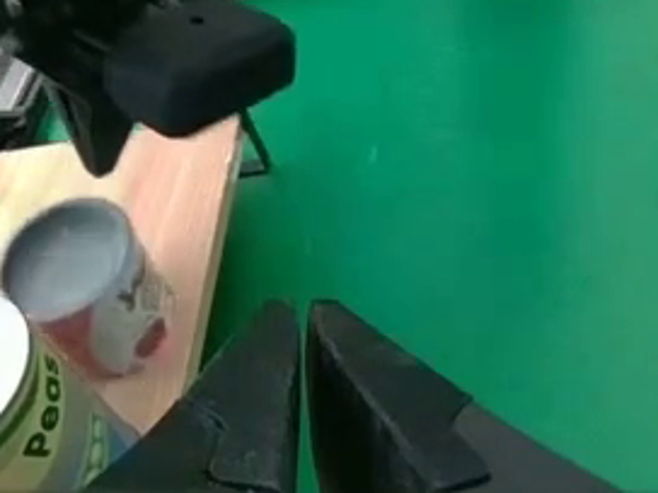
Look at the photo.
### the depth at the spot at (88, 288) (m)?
about 0.325 metres

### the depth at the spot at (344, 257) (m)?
about 0.426 metres

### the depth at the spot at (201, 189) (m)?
about 0.422 metres

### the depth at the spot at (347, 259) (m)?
about 0.425 metres

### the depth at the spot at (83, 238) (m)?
about 0.346 metres

